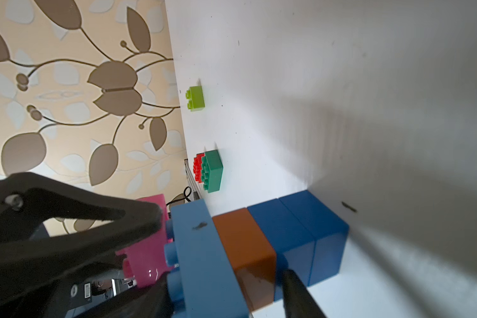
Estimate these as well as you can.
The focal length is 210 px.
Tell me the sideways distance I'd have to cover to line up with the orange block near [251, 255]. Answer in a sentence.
The off-center distance of the orange block near [251, 255] from the gripper centerline is 1.0 cm right.
